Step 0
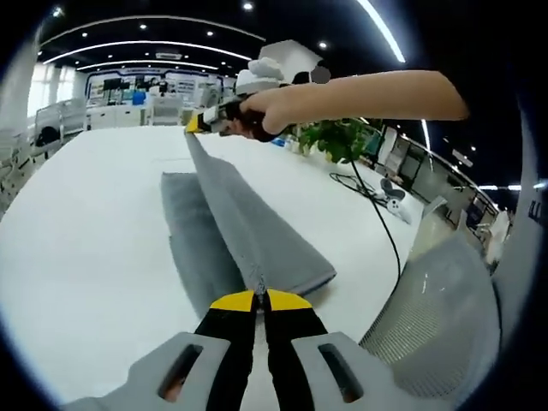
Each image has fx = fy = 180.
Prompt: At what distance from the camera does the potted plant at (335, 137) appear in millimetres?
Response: 749

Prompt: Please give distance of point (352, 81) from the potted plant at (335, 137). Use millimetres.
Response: 664

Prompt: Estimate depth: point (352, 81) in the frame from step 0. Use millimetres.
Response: 149

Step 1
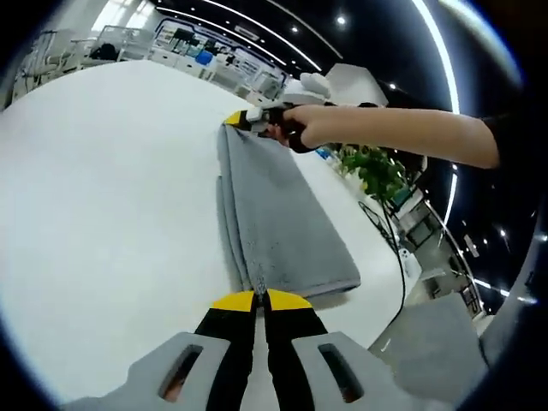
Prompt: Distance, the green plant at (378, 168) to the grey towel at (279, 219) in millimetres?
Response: 763

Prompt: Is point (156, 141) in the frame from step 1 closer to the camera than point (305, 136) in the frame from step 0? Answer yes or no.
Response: yes

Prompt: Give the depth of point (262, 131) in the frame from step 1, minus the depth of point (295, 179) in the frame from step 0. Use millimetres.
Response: -289

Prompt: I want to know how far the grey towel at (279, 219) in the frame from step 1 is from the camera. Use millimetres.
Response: 197

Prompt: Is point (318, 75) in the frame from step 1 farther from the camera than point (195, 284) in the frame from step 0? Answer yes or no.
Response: yes

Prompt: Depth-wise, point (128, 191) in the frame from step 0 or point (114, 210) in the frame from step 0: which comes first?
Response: point (114, 210) in the frame from step 0

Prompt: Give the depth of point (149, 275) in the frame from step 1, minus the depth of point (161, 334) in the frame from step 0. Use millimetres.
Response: -23

